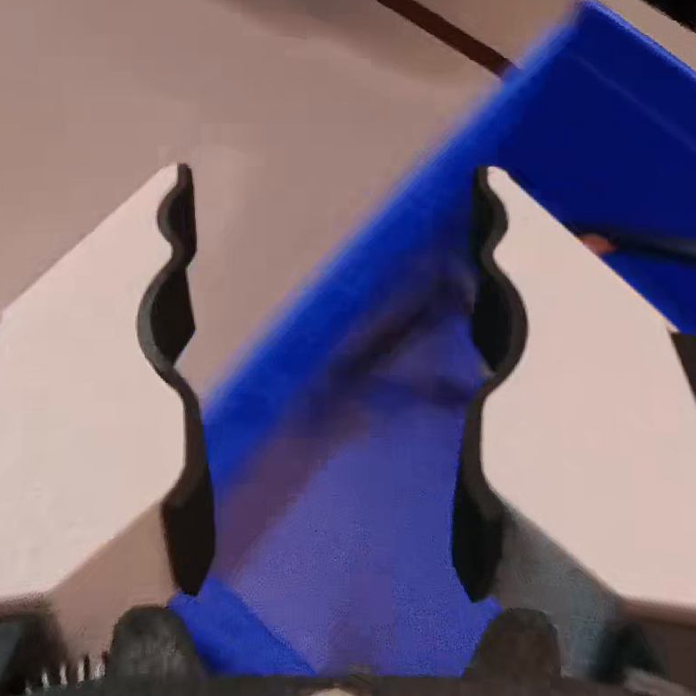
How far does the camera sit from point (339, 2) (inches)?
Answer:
15.9 in.
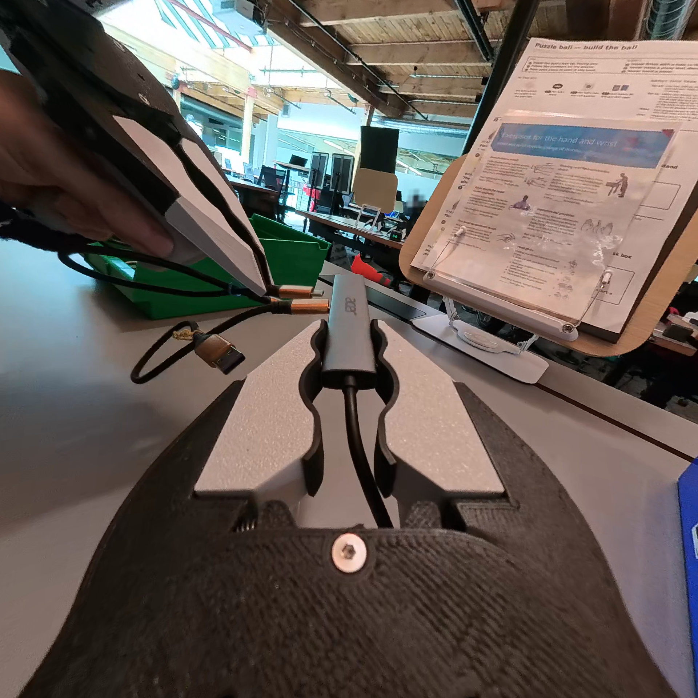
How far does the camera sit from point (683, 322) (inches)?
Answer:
59.2 in.
